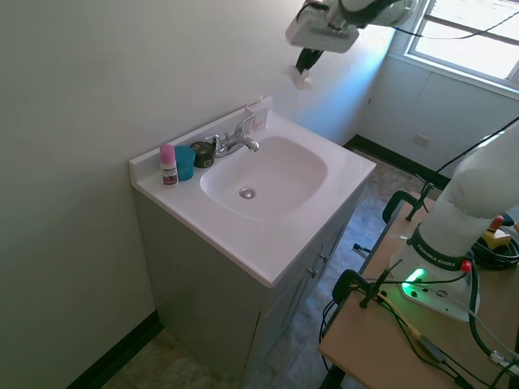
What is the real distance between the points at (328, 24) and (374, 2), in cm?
18.4
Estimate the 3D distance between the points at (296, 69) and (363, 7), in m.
0.293
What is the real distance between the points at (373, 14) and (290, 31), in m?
0.205
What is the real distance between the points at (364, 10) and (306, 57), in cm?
24.5
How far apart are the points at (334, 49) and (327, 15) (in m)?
0.112
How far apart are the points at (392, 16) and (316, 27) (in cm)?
17.1
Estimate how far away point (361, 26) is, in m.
0.752
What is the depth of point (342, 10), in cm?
59.7
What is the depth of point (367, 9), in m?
0.560
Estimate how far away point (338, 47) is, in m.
0.804
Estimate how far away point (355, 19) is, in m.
0.587
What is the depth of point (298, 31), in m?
0.702
